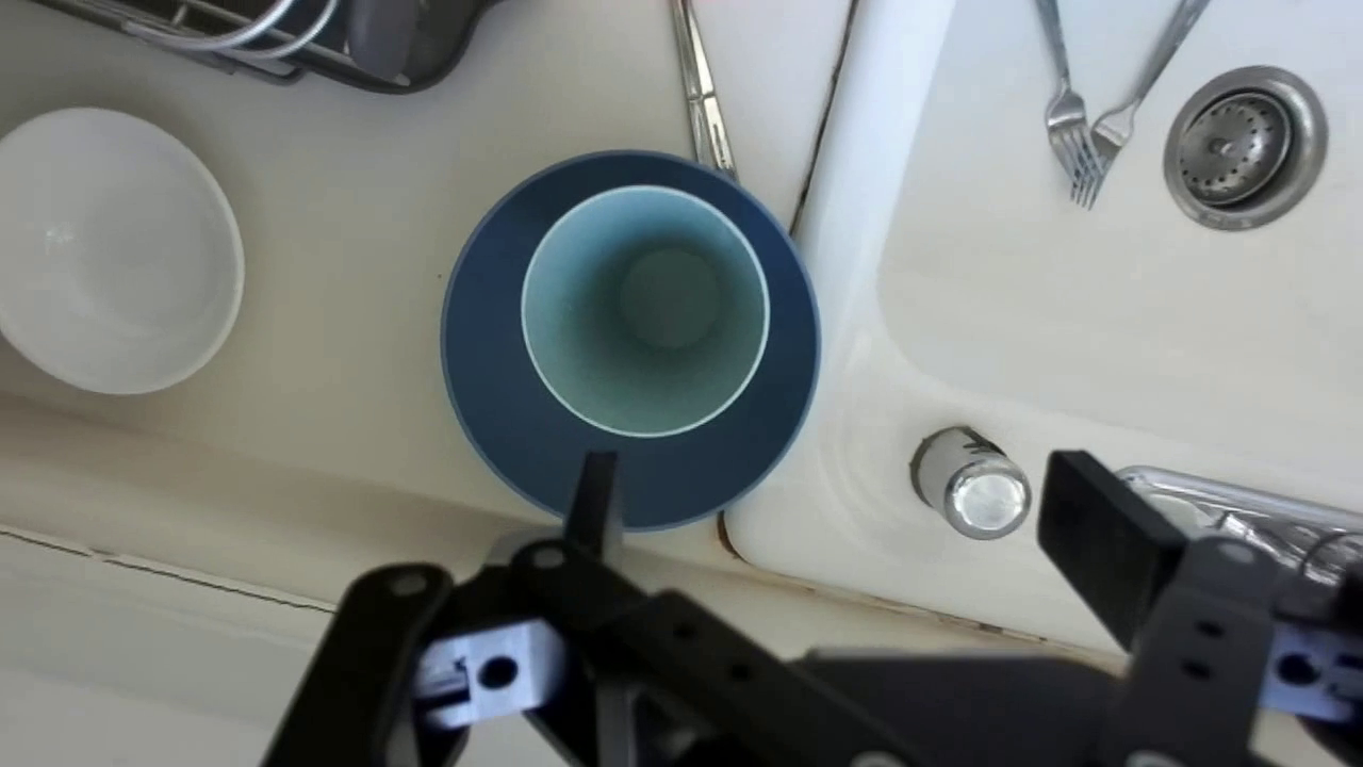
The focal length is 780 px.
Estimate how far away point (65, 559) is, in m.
0.339
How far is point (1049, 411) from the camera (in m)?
0.408
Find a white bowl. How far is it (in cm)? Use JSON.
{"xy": [118, 251], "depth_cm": 40.2}
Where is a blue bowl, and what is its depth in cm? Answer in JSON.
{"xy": [485, 353], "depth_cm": 37.7}
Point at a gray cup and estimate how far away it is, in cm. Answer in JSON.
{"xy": [649, 368], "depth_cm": 38.6}
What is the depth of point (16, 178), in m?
0.380
